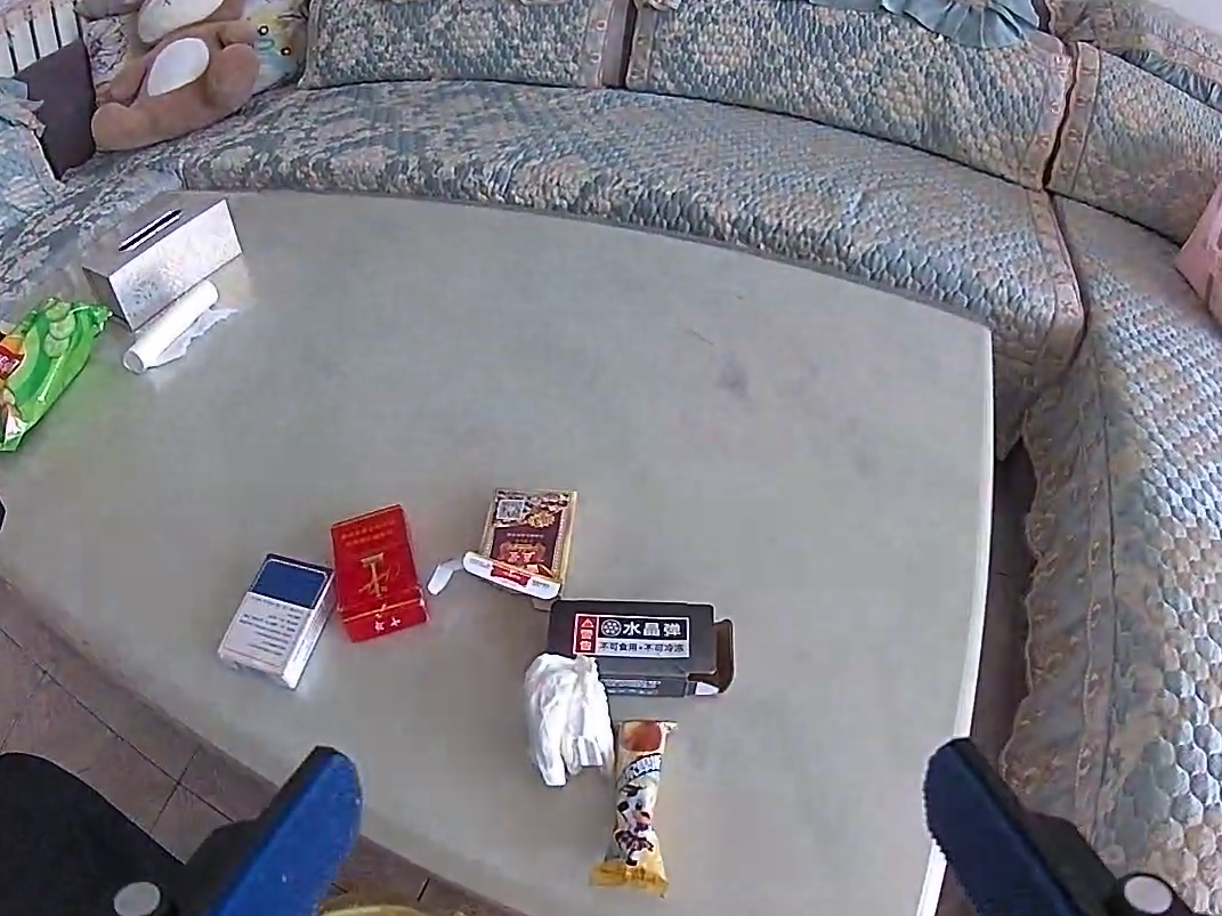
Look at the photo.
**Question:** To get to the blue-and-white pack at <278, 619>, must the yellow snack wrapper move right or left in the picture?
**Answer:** Left

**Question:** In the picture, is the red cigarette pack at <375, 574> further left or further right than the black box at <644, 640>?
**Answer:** Left

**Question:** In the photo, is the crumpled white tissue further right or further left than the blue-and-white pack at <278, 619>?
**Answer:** Right

